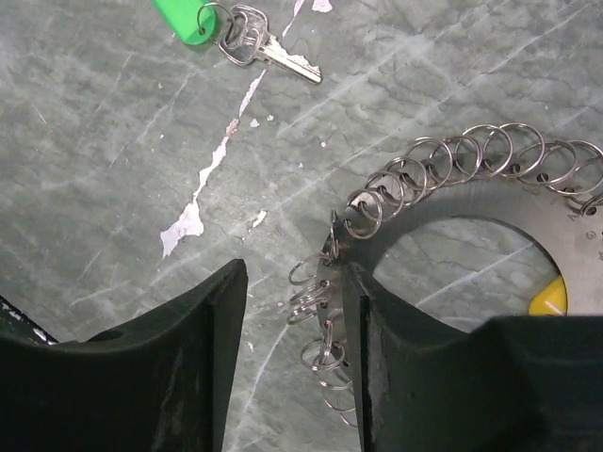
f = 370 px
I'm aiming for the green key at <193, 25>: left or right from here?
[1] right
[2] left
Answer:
[2]
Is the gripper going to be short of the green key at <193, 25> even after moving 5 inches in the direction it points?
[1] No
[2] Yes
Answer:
[1]
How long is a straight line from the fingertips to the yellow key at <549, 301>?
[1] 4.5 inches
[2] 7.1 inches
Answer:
[1]
